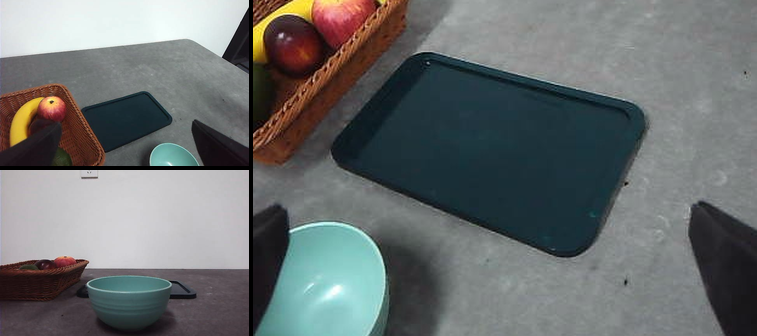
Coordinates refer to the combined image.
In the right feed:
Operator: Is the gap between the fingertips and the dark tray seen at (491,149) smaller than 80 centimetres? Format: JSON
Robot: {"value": true}
